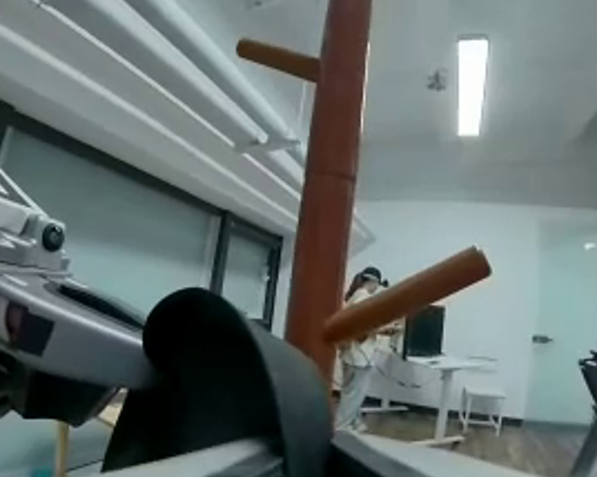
**Question:** The point at (431, 88) nearer to the lens than the point at (509, 123)?
a: No b: Yes
**Answer:** b

**Question:** Roughly how far is the point at (112, 413) from the point at (509, 123) in the actual scene?
a: 14.5 ft b: 36.0 ft c: 22.8 ft
**Answer:** a

**Question:** Who is nearer to the camera, the point at (59, 275) or the point at (52, 10)?
a: the point at (52, 10) b: the point at (59, 275)
**Answer:** b

**Question:** In this image, is the point at (250, 163) over 5 ft away from the camera?
a: No b: Yes
**Answer:** b

**Question:** What's the camera's distance to the point at (112, 413)?
a: 6.4 ft b: 2.9 ft
**Answer:** b

**Question:** Find the depth of the point at (43, 426).
a: 8.4 ft b: 4.5 ft
**Answer:** b

**Question:** Quick check: how far is the point at (431, 88) from the point at (59, 275)?
a: 1.5 ft b: 10.1 ft c: 2.9 ft d: 5.4 ft
**Answer:** b

